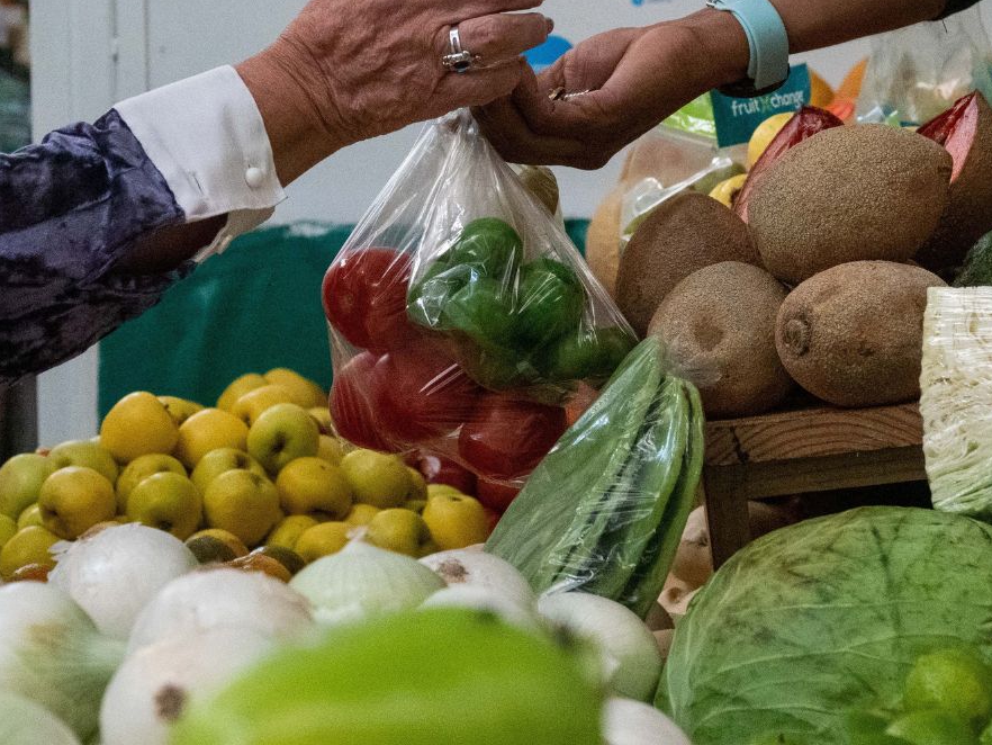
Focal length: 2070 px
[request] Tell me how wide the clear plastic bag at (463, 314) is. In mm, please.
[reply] The clear plastic bag at (463, 314): about 178 mm.
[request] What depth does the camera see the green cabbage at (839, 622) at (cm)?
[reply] 110.7 cm.
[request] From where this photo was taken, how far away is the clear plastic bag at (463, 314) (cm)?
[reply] 125.7 cm.
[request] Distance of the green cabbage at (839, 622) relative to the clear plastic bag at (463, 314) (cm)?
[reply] Approximately 30.3 cm.
